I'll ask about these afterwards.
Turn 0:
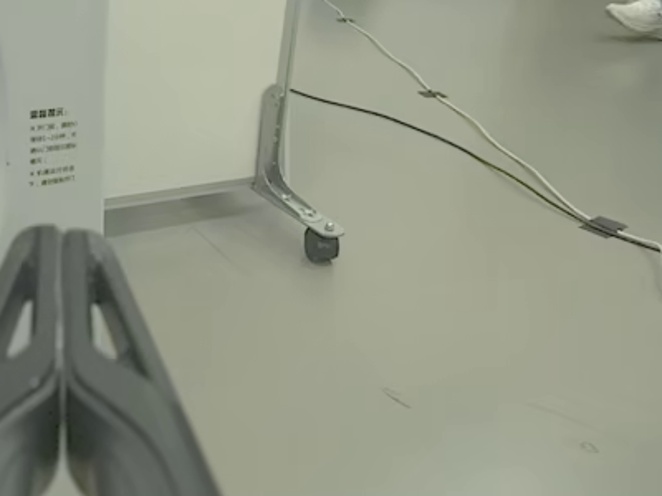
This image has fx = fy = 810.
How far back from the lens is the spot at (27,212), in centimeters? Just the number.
41
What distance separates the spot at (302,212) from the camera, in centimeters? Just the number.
131
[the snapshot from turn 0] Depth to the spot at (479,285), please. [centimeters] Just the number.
131
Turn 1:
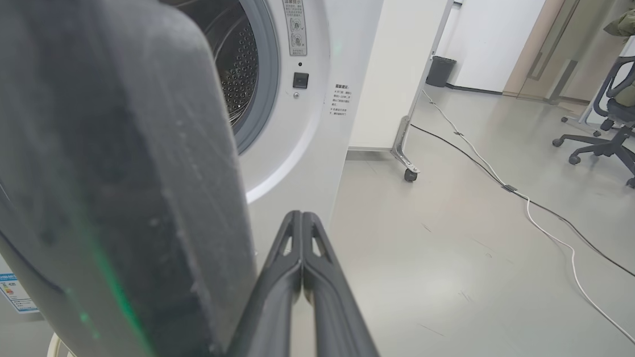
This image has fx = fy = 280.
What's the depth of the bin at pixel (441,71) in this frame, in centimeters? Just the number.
311
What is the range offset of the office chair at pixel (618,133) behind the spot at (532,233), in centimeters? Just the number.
89
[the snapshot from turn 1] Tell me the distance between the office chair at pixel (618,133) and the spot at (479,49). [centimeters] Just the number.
156
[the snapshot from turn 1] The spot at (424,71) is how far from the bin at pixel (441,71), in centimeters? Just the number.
232
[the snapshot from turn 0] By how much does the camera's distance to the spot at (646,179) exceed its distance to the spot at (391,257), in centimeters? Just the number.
45
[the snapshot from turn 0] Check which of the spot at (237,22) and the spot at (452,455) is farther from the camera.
spot at (237,22)
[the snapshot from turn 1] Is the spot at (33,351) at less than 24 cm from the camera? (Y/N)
N
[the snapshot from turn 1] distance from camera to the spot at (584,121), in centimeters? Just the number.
290
